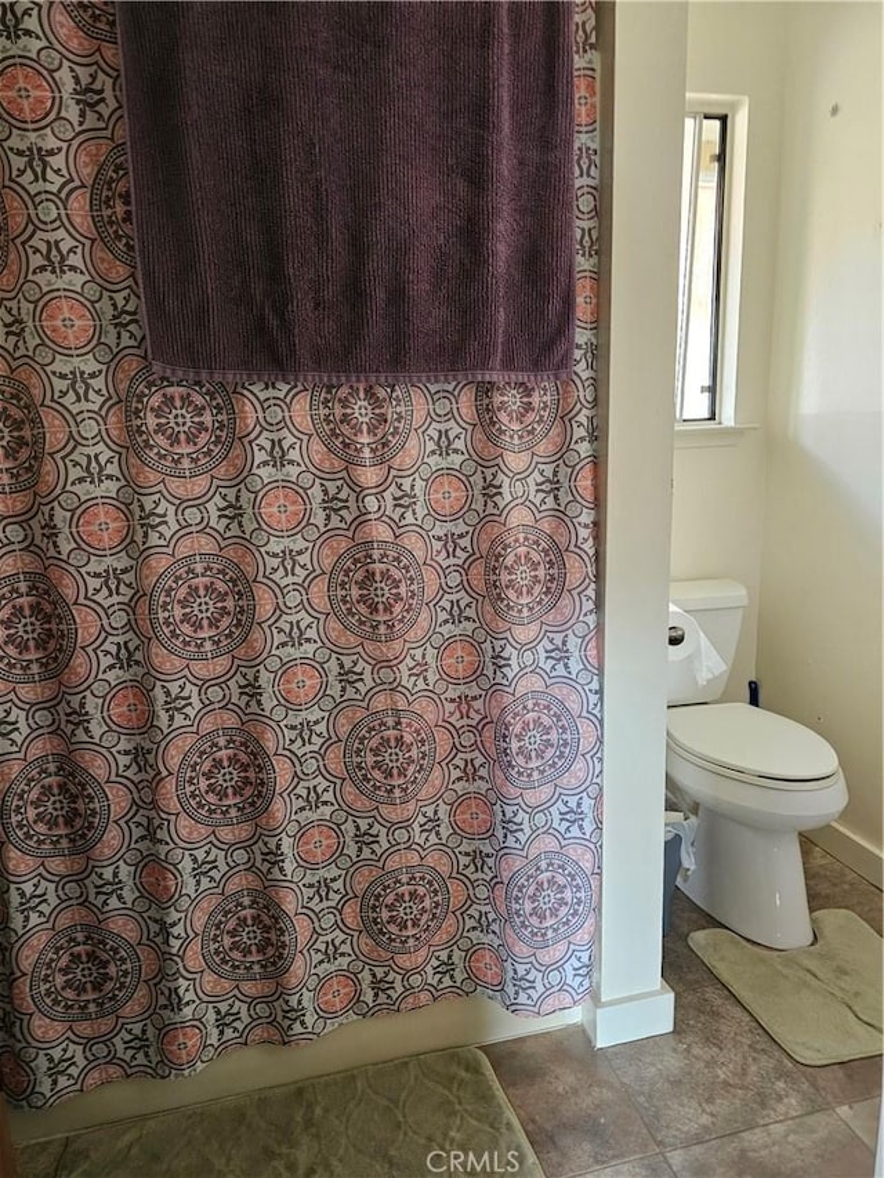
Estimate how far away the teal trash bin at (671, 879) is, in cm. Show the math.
Edge pixels: (669, 837), (665, 936)
Physical size ≈ 24.2 cm
Apparent size = √((669 − 665)² + (936 − 837)²) = 99 px
Focal length ≈ 860 px
Distance = focal length × physical size ÷ apparent size = 860 × 24.2 ÷ 99 = 210.2 cm
